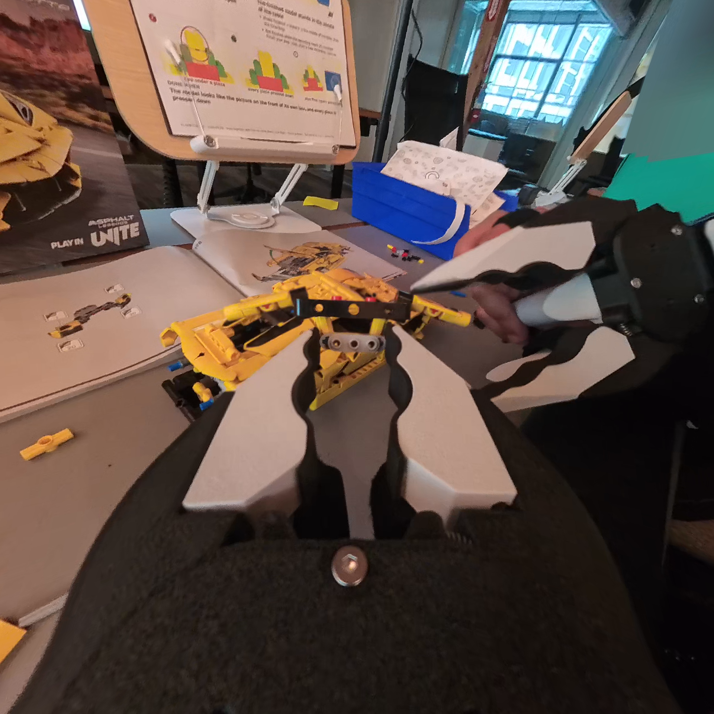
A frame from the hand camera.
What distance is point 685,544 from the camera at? Point 685,544 sits 25.4cm from the camera.
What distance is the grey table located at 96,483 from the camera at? The grey table located at 96,483 sits 18.4cm from the camera.
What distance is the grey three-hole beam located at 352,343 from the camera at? The grey three-hole beam located at 352,343 sits 14.3cm from the camera.
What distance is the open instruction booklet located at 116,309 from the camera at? The open instruction booklet located at 116,309 sits 29.9cm from the camera.
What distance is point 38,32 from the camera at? Point 38,32 sits 26.8cm from the camera.
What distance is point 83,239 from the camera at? Point 83,239 sits 35.5cm from the camera.
